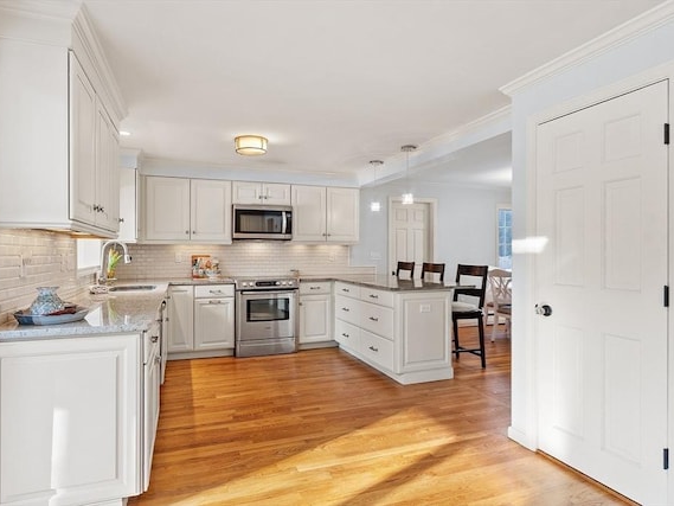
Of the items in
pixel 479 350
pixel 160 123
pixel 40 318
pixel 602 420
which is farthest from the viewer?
pixel 479 350

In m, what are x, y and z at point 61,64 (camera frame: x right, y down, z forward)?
(-1.25, -0.85, 1.87)

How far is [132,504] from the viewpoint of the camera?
2.03 metres

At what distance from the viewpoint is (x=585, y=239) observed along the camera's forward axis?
2.31m

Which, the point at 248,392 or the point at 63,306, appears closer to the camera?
the point at 63,306

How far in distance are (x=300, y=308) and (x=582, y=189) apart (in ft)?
11.7

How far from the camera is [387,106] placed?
319 centimetres

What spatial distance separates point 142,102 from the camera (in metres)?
3.04

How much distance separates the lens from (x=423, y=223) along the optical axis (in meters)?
6.78

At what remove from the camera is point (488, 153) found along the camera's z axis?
454 cm

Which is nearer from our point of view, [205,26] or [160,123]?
[205,26]

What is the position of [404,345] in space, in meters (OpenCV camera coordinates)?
(0.63, 0.86, 3.93)

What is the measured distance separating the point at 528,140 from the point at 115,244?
4.19 meters

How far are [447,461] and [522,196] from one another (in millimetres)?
1698

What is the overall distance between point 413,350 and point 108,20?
11.0 feet

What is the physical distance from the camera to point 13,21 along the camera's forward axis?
5.87 feet

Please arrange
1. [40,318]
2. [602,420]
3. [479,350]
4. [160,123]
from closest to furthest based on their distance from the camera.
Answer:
1. [40,318]
2. [602,420]
3. [160,123]
4. [479,350]

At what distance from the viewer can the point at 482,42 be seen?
2.22 metres

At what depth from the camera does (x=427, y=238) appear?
682cm

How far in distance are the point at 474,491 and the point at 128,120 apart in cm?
362

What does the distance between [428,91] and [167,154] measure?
10.1 feet

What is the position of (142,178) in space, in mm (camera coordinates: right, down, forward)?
(-2264, -869, 4818)
